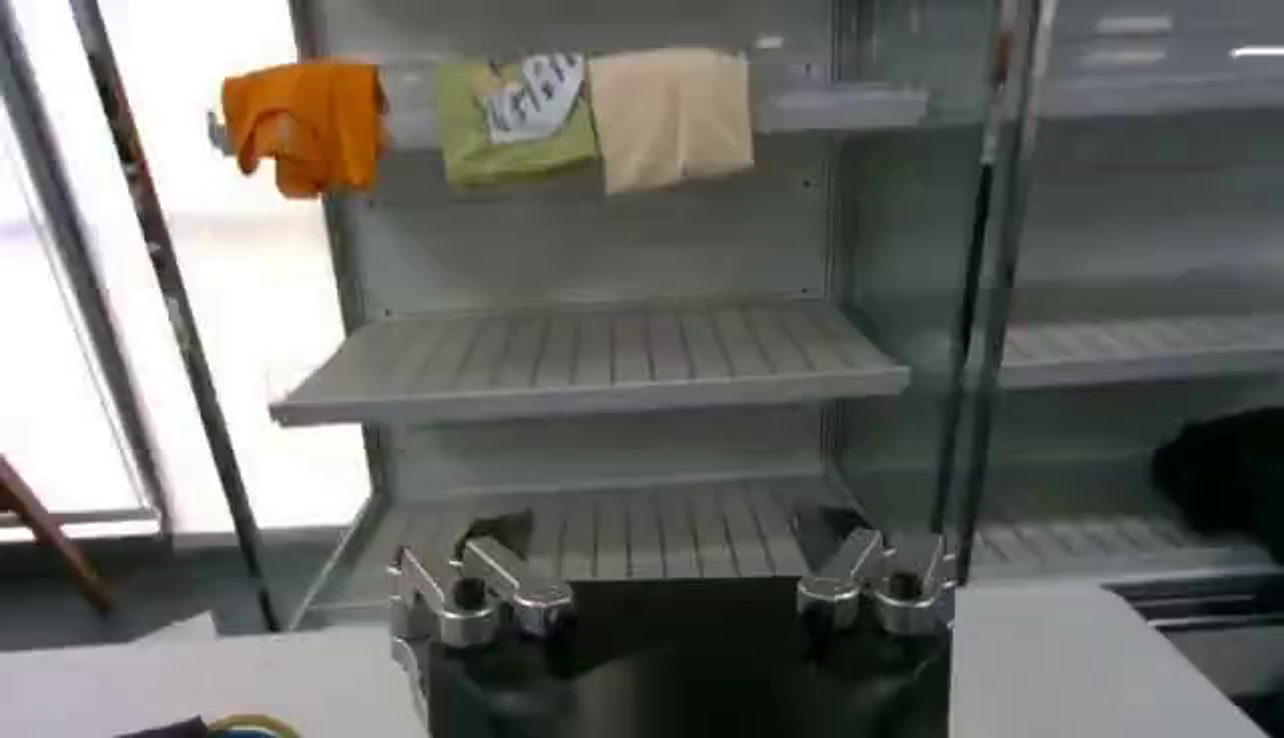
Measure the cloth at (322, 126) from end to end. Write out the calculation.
True size ≈ 18.5 cm
Opposite edges: (231, 138), (380, 120)
Apparent size = √((380 − 231)² + (138 − 120)²) = 150 px
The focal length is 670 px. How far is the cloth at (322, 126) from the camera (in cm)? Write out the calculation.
Depth = focal length × true size / apparent size = 670 × 18.5 / 150 = 82.6 cm
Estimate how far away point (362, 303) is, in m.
1.255
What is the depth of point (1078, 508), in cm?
121.8
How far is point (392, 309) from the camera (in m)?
1.261
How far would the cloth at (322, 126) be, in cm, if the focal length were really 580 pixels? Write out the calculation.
Depth = focal length × true size / apparent size = 580 × 18.5 / 150 = 71.5 cm
